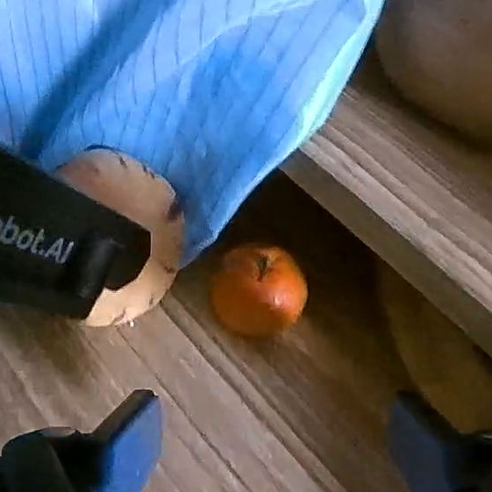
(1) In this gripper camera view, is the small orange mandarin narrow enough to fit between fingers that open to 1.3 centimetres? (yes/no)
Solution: No
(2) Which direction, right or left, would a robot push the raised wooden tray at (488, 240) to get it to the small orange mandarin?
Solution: Left
